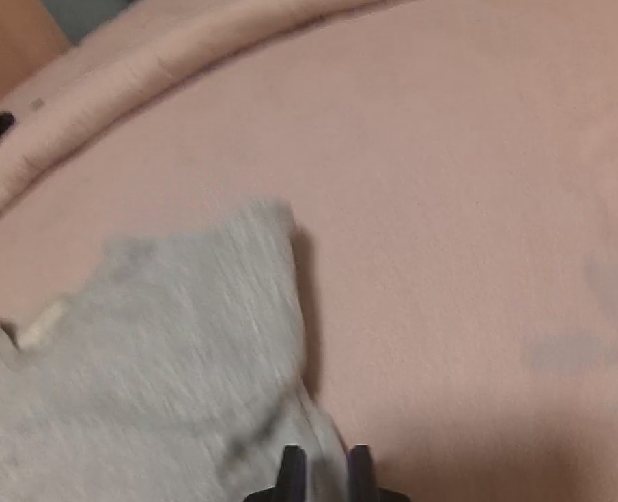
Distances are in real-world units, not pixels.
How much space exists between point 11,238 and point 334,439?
1.722 feet

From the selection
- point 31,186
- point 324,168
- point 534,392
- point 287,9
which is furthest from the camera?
point 31,186

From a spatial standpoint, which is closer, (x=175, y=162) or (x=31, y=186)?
(x=175, y=162)

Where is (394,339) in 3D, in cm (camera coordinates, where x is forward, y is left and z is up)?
(16.7, -3.4, -3.5)

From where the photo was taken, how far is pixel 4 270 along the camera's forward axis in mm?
411

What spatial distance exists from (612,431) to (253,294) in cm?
15.8

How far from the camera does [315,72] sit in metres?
0.373

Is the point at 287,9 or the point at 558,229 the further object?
the point at 287,9

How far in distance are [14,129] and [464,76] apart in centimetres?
66.5

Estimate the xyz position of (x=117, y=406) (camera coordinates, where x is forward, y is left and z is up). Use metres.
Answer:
(0.192, 0.100, -0.074)

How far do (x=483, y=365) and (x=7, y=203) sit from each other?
0.687 m

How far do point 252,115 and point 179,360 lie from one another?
0.781 feet

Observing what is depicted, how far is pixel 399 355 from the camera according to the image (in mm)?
161

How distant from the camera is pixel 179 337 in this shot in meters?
0.201

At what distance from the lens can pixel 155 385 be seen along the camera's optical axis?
19.0 centimetres

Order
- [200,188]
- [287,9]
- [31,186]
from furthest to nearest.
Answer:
[31,186], [287,9], [200,188]

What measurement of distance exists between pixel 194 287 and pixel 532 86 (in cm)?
25.4

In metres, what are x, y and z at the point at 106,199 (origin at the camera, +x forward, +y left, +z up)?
(0.376, 0.191, 0.058)

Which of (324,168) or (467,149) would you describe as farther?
(324,168)

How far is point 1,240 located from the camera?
48.6 centimetres

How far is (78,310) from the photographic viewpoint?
257 millimetres

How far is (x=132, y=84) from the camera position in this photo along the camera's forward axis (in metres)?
0.478

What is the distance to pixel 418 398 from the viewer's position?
146 mm
